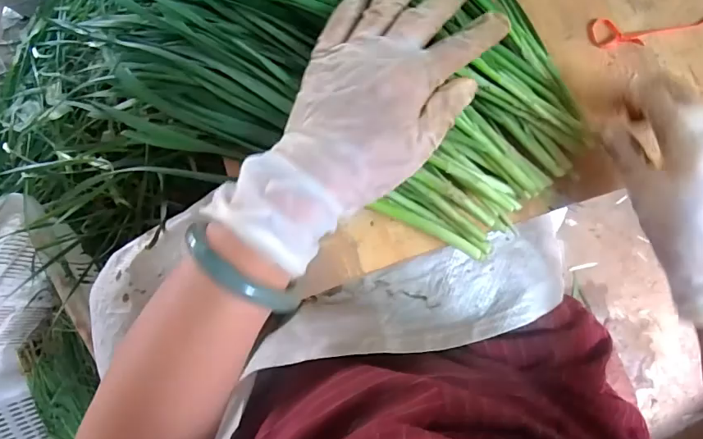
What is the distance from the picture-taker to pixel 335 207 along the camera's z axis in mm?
244

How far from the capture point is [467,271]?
0.36 m

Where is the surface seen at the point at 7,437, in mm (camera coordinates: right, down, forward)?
(-633, 343, 684)

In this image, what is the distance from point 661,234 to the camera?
0.24m

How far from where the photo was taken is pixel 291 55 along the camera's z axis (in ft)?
1.06

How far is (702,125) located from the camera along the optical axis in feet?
0.70

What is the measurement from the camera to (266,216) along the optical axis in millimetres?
226

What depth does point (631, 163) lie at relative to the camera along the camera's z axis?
0.25 meters

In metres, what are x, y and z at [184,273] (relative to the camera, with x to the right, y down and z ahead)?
(-0.080, 0.023, 0.231)

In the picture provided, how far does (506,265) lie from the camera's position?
358 millimetres

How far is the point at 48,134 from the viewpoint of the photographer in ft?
2.00

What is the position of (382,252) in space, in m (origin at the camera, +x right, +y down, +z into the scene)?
(0.021, 0.022, 0.333)

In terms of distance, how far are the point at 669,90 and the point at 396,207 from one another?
183 millimetres
